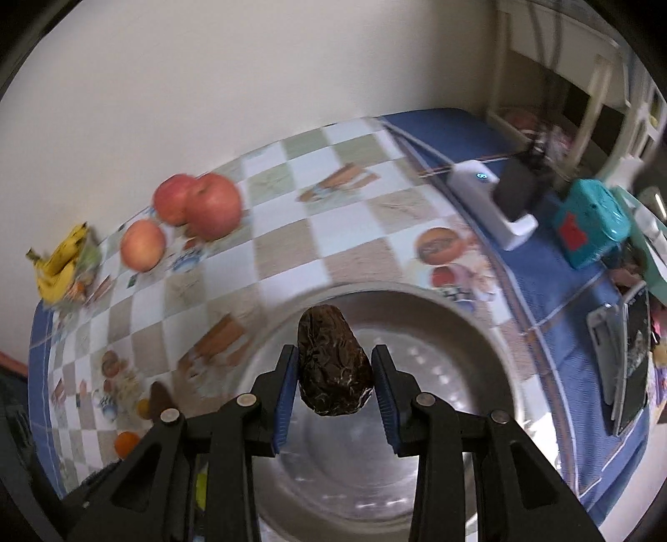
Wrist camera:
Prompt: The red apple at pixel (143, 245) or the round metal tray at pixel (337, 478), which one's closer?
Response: The round metal tray is closest.

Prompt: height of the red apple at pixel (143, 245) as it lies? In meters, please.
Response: It's 0.049 meters tall.

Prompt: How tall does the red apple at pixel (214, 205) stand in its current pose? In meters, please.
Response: It's 0.052 meters tall.

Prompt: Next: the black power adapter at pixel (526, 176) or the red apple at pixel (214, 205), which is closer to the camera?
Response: The closer one is the black power adapter.

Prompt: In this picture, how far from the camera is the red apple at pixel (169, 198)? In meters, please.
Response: Depth: 0.278 meters.

